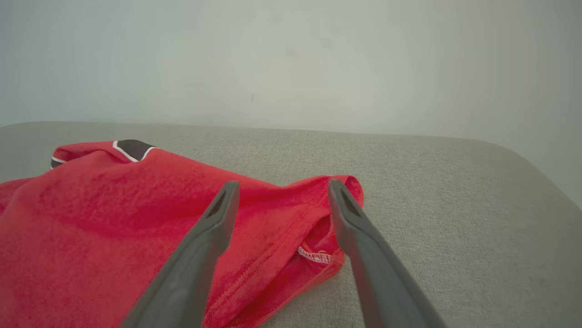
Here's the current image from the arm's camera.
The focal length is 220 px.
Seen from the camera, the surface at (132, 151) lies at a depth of 17.7 cm.
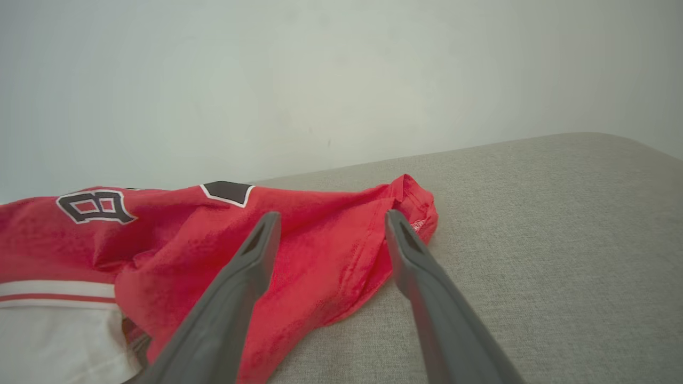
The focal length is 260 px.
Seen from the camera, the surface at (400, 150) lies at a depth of 58.2 cm.
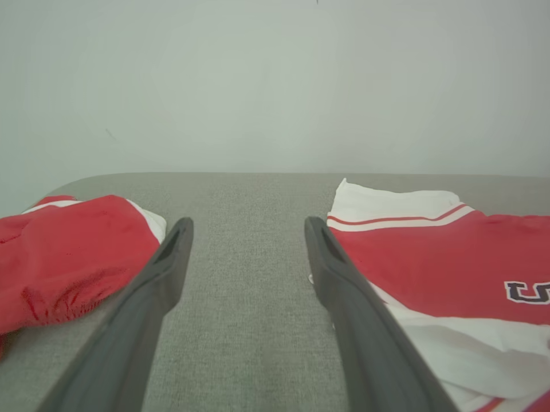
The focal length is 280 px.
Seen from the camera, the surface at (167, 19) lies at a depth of 46.9 cm.
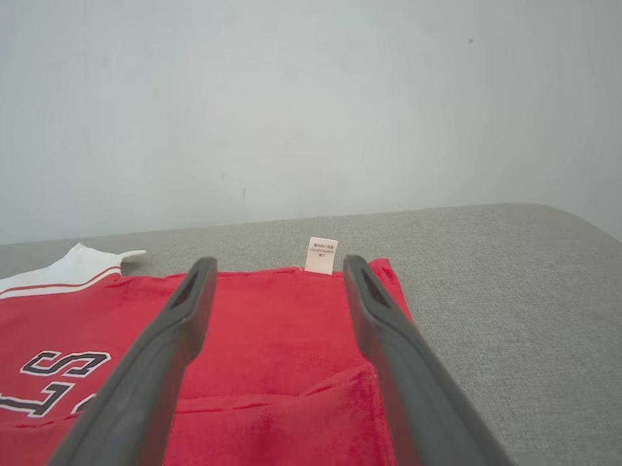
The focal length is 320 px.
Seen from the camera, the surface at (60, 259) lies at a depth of 37.4 cm.
